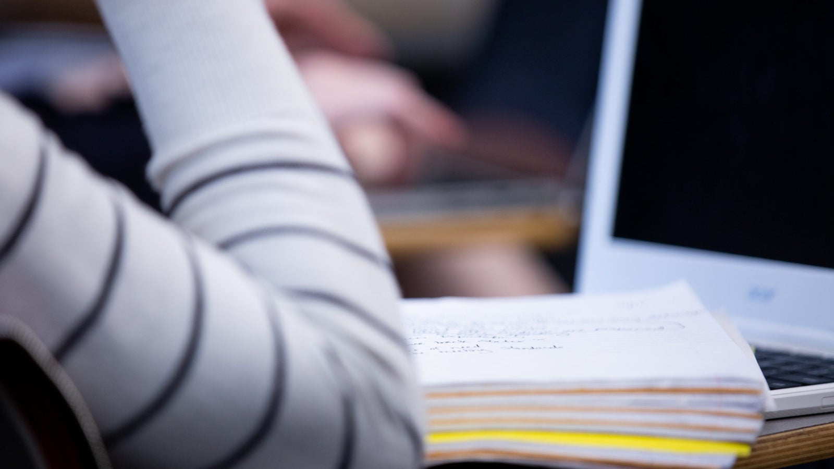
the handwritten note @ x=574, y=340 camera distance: 25.7 in
